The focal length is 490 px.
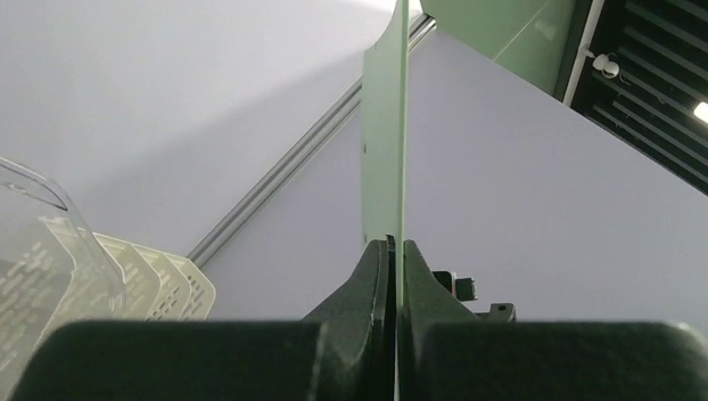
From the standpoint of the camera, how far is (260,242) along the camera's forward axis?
0.965 m

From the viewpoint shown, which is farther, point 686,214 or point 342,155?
point 342,155

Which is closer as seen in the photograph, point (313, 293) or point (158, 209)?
point (158, 209)

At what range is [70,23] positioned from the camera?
54.5 centimetres

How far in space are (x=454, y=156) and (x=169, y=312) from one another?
55.8cm

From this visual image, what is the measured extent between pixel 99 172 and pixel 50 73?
167 millimetres

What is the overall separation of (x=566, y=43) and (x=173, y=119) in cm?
311.4

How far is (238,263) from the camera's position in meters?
0.962

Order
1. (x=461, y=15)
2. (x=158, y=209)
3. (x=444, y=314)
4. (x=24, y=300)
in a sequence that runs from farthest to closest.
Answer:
1. (x=461, y=15)
2. (x=158, y=209)
3. (x=24, y=300)
4. (x=444, y=314)

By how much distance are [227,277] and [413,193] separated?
387mm

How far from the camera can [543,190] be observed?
864 millimetres

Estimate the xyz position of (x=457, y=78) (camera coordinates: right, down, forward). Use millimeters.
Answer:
(212, -251, 982)

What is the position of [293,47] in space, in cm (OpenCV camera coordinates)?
(-9.9, -25.4, 81.6)

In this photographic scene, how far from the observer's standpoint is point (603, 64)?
9.356 feet

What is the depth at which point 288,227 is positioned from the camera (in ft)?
3.148

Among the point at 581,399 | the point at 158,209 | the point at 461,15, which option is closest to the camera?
the point at 581,399

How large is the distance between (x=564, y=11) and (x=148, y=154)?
2813 millimetres

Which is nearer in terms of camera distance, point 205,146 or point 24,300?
point 24,300

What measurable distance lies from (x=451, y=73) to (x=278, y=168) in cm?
40.0

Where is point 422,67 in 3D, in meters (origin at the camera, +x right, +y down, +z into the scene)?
(0.145, -0.278, 1.007)

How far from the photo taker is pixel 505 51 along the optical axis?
2575mm

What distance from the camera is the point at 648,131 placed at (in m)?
2.996

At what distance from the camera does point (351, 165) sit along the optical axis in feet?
3.175
